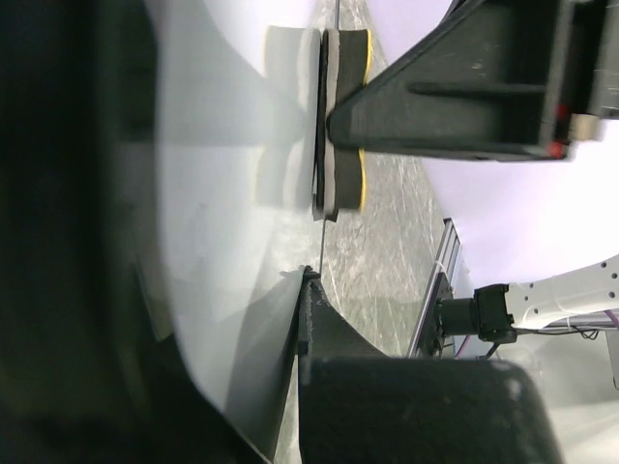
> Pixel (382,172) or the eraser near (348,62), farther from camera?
When pixel (382,172) and the eraser near (348,62) are compared by camera distance, the farther is pixel (382,172).
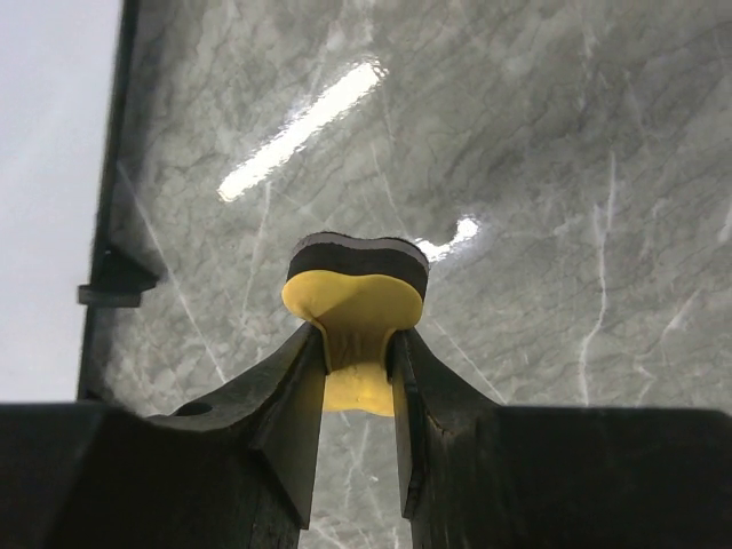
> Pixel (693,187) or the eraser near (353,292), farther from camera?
When pixel (693,187) and the eraser near (353,292) are compared by camera distance, the farther is pixel (693,187).
